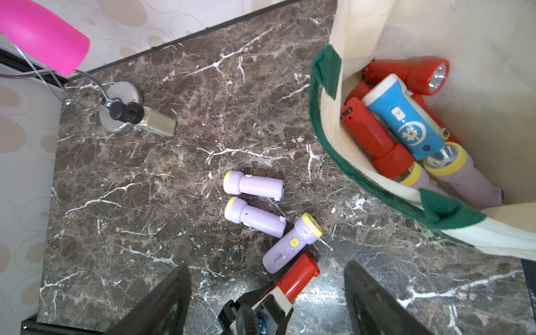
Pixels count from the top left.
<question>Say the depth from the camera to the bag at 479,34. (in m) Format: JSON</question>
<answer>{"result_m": 0.224}</answer>
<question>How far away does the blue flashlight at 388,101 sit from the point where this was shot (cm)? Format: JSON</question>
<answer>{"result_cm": 25.7}</answer>
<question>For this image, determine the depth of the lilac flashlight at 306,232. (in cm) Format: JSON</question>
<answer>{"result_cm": 32.2}</answer>
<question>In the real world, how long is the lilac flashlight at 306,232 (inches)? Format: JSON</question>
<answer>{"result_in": 4.8}</answer>
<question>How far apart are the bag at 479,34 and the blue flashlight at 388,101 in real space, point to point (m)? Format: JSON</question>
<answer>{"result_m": 0.114}</answer>
